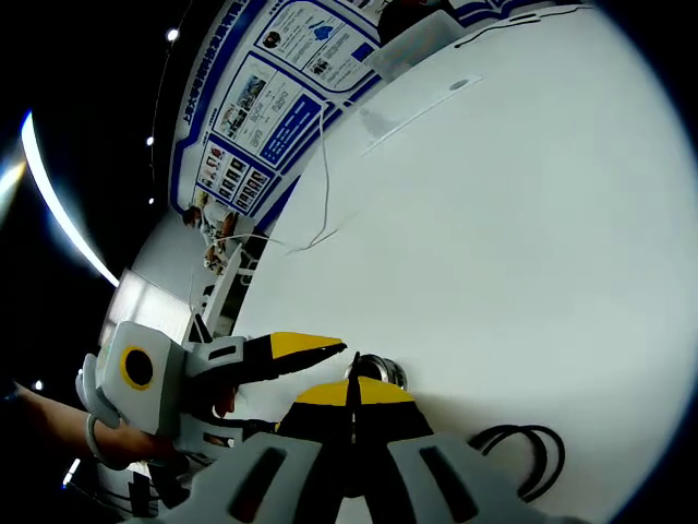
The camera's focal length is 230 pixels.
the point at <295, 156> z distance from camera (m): 2.32
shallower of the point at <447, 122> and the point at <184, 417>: point at <184, 417>
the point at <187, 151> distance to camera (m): 2.26
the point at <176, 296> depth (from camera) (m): 3.25
